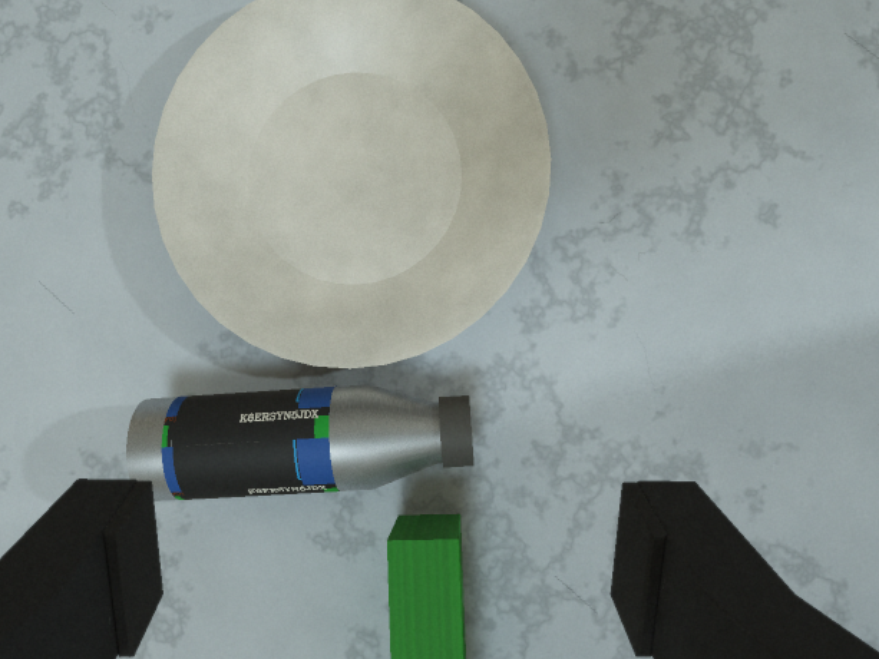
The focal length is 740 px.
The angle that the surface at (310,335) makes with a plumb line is 60°.
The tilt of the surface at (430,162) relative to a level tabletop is 0°.
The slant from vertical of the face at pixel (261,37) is 60°.
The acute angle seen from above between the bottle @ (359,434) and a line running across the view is 4°.
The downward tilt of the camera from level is 87°.
